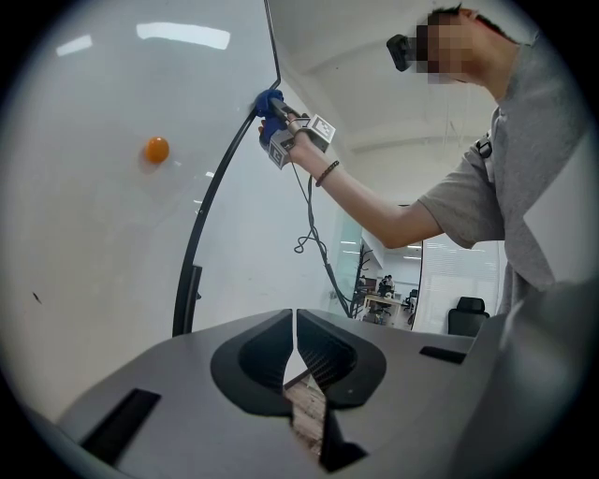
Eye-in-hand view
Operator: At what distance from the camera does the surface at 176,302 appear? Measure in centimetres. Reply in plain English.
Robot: The camera sees the surface at 176,302 at a depth of 17.7cm.
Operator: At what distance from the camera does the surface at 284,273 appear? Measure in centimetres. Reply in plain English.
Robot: The camera sees the surface at 284,273 at a depth of 90.3cm.
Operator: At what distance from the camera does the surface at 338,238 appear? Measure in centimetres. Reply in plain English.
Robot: The camera sees the surface at 338,238 at a depth of 151.4cm.
